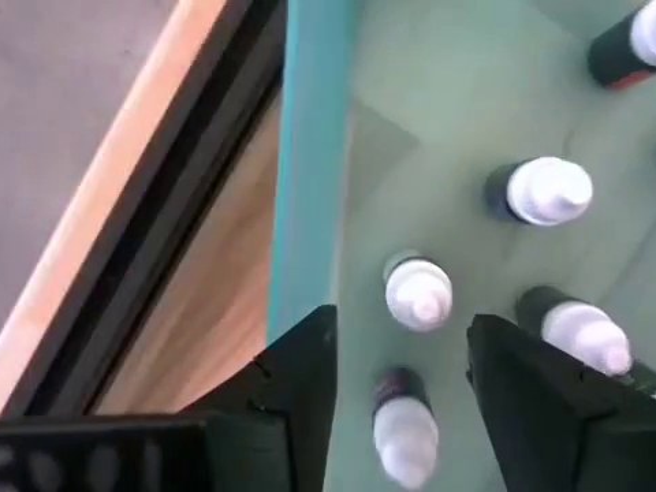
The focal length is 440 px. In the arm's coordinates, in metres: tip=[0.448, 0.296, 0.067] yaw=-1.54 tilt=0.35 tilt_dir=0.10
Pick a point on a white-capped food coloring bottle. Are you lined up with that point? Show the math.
White-capped food coloring bottle: at (405, 427)
Where the gripper would land: (408, 325)
Gap right in the picture ≈ -0.001 m
Gap up in the picture ≈ -0.027 m
Picture right, in the arm's axes = (cos(yaw), sin(yaw)) = (cos(-1.54), sin(-1.54)) = (0.031, -1.000)
Picture up, in the arm's axes = (-sin(yaw), cos(yaw)) = (1.000, 0.031)
Move = gap right · picture right + gap up · picture up = -0.001 · (0.031, -1.000) + (-0.027) · (1.000, 0.031) = (-0.027, 0.000) m
Goal = tip + move = (0.448, 0.296) + (-0.027, 0.000) = (0.421, 0.296) m
Distance to move = √((-0.027)² + 0.000²) = 0.027 m
Lined up (within 0.02 m)? 0.027 ≥ 0.02, so no
